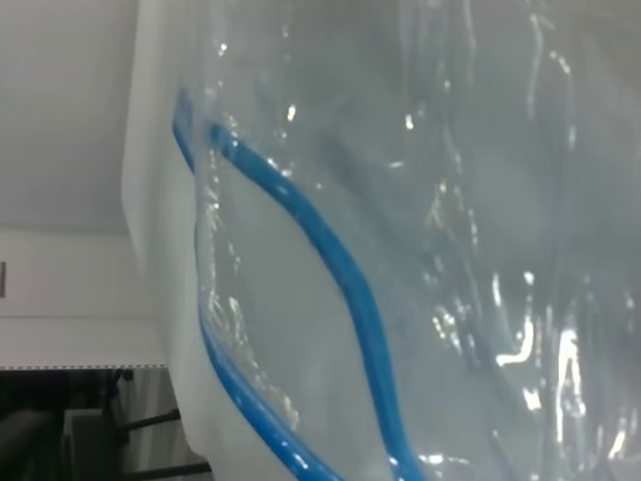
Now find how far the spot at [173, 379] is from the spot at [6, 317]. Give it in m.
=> 1.063 meters
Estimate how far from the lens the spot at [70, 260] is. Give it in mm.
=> 1518 millimeters
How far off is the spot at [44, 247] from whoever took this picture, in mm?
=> 1497 millimeters
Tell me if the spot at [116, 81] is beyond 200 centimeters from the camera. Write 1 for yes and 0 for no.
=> 0
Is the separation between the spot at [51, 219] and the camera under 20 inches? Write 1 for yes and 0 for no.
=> 0
